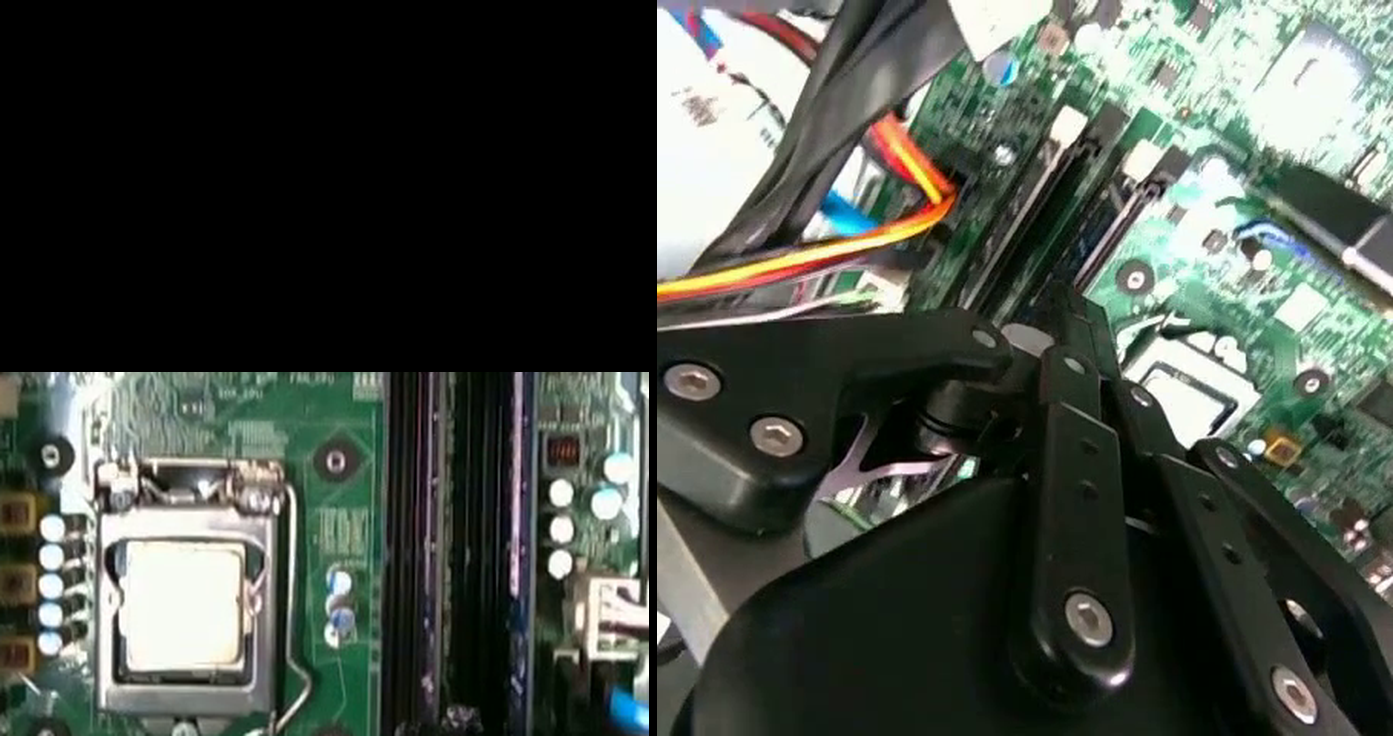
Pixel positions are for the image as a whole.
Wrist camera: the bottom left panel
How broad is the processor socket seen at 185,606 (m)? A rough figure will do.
0.03 metres
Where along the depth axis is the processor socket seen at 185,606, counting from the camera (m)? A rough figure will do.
0.19 metres
